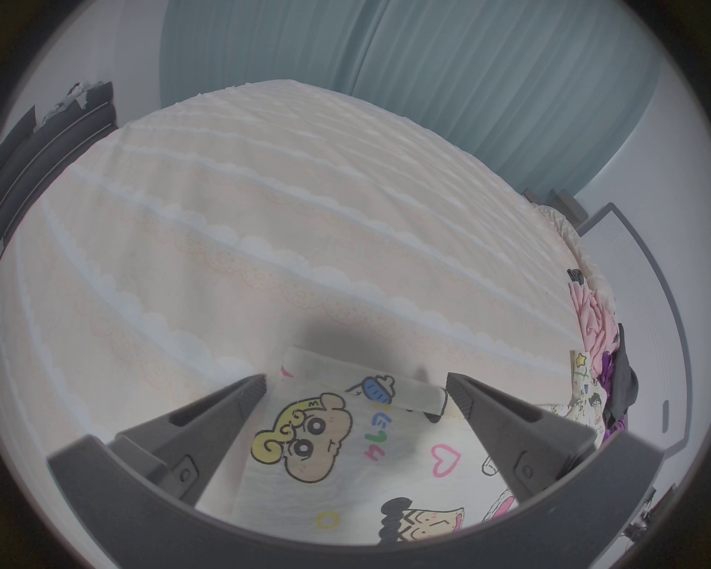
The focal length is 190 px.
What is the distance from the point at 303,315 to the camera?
11.1 centimetres

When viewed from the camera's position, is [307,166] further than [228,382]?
Yes

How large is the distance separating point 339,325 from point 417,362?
0.057 metres

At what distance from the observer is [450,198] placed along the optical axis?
28.1 cm

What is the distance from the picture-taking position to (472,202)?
31.5 cm

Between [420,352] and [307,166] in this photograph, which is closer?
[420,352]

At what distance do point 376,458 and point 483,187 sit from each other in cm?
60.4

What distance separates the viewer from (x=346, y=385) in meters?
0.098

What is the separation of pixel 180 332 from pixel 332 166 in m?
0.223

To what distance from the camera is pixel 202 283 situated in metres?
0.098

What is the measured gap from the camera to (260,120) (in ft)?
0.789

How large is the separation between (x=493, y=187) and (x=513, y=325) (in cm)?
55.1

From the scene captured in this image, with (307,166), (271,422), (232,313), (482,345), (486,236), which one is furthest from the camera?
(486,236)

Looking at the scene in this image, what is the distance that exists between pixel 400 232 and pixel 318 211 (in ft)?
0.263

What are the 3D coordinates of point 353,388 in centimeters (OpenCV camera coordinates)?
(0.0, 5.7, 9.8)

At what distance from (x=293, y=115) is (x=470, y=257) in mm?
398

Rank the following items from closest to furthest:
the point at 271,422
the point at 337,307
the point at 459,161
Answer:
the point at 271,422 < the point at 337,307 < the point at 459,161

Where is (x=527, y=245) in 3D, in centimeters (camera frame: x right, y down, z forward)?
(39.0, -8.7, 33.6)

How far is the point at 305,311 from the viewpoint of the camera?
112mm

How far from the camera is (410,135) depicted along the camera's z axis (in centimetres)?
45.5

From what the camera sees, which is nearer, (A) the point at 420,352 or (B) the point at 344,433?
(B) the point at 344,433

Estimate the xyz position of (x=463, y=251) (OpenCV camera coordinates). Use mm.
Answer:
(129, -39, 207)

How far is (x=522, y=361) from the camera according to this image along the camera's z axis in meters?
0.153
